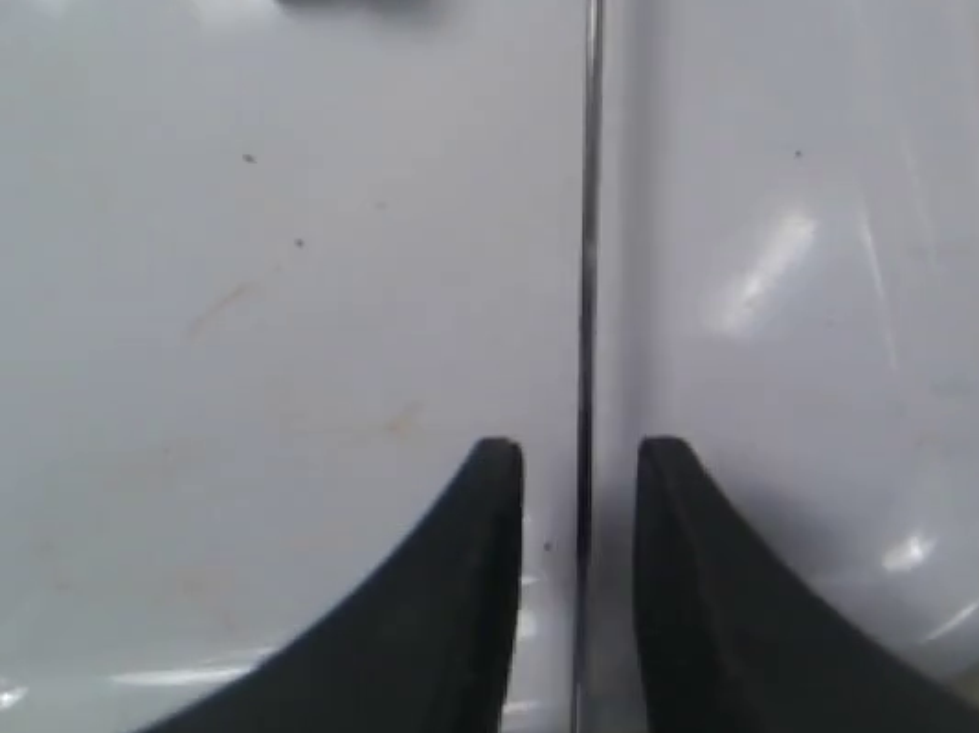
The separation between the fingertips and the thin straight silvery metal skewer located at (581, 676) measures 1.1 in.
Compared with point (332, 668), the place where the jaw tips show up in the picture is higher.
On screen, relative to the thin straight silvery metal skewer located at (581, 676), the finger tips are higher.
